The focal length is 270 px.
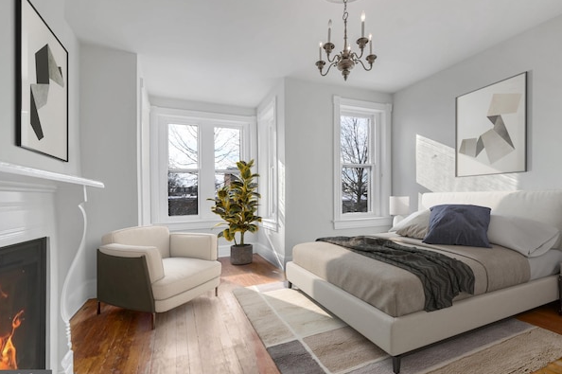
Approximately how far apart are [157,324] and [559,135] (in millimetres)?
4228

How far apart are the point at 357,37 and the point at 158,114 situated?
3.40m

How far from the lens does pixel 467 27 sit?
277 cm

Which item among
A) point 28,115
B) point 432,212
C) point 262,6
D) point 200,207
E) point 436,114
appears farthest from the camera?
point 200,207

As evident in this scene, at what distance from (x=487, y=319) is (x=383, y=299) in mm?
996

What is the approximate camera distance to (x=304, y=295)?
2962 millimetres

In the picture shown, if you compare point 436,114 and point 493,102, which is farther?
point 436,114

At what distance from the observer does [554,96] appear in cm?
264

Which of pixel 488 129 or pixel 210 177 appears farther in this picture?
pixel 210 177

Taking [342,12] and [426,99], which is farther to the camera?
[426,99]

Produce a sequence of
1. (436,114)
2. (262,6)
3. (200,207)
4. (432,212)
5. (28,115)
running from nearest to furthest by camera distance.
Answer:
(28,115), (262,6), (432,212), (436,114), (200,207)

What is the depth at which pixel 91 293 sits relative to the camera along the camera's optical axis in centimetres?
303

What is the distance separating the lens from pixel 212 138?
16.7 ft

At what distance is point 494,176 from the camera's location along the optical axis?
3177mm

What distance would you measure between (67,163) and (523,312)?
413 cm

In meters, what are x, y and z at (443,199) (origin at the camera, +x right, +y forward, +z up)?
(2.18, 3.57, -0.17)

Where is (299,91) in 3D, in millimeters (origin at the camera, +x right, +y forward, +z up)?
(282, 4037, 1416)

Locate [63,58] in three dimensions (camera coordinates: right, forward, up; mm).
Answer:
(-1633, 2114, 969)

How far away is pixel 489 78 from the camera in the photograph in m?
3.20

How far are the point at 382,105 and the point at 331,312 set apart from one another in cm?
363

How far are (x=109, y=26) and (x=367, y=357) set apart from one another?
3.68 metres

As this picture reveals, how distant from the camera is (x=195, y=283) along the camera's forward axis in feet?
8.81

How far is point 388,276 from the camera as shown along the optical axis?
1.79 metres
